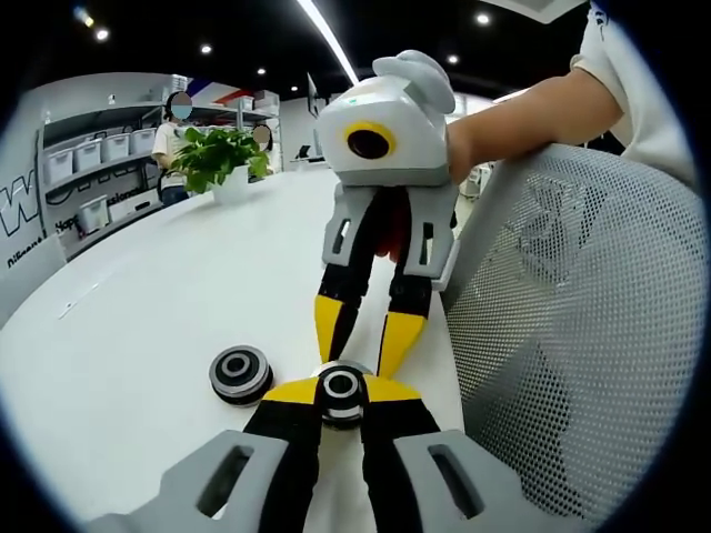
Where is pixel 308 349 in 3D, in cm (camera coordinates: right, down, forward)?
(-3.2, 6.0, 17.2)

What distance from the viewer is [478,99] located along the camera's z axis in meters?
3.908

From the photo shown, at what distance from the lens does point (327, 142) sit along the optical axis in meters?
0.106

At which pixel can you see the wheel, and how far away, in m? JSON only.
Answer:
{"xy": [341, 389], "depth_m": 0.123}

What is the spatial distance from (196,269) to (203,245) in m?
0.103

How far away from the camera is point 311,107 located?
1.642m

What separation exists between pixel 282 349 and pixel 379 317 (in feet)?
0.286

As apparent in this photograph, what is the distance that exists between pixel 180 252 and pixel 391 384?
1.419ft

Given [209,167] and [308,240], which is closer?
[308,240]

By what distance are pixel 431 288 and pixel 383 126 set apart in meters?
0.090

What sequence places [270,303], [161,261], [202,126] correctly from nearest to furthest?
[270,303] → [161,261] → [202,126]

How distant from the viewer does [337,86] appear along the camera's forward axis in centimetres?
424.6

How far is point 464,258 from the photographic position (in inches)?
9.58

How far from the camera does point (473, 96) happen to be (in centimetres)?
389.2

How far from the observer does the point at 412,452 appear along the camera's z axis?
0.049 m

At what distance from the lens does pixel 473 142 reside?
0.186m

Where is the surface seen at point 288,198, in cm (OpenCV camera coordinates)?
(-19.8, -23.5, 71.1)
